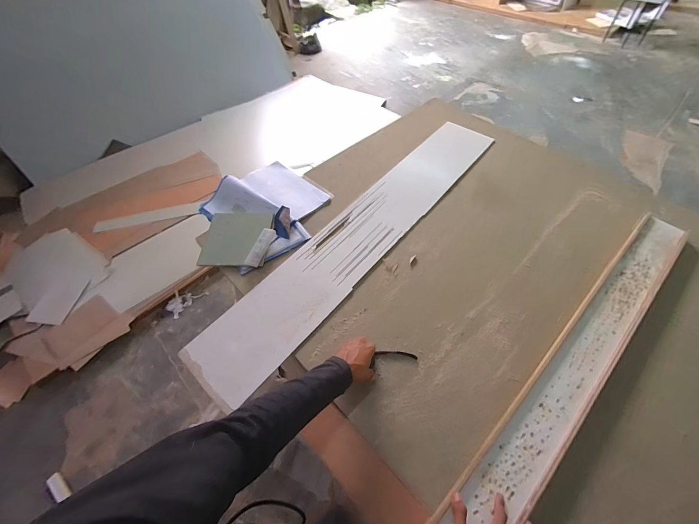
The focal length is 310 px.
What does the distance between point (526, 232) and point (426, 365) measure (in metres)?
0.537

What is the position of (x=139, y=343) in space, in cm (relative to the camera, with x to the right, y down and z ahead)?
(-105.1, 40.7, 155.2)

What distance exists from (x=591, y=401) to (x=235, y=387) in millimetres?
772

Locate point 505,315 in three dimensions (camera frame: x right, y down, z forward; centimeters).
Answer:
(40.1, 13.8, 79.7)

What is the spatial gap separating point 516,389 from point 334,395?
0.416 metres

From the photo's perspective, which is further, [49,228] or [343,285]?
[49,228]

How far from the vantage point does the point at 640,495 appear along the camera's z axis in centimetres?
58.1

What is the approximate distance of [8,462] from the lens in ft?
4.413

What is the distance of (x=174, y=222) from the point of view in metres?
2.027

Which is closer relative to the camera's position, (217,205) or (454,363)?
(454,363)

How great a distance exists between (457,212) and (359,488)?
31.01 inches

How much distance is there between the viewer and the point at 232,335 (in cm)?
76.5

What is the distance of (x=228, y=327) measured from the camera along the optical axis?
2.548ft

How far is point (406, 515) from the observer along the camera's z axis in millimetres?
585

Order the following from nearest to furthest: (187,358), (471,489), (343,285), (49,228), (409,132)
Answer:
(471,489) < (187,358) < (343,285) < (409,132) < (49,228)

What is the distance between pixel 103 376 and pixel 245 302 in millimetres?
1190

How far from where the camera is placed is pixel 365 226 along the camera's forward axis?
0.973 m

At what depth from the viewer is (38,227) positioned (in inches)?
74.43

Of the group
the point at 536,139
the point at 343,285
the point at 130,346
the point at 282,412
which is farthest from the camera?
the point at 536,139

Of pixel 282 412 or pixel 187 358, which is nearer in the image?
pixel 282 412

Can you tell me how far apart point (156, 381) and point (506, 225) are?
1716 millimetres

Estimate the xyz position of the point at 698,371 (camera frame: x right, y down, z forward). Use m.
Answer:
(0.789, 0.248, 0.699)

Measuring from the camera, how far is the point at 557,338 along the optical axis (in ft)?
2.447
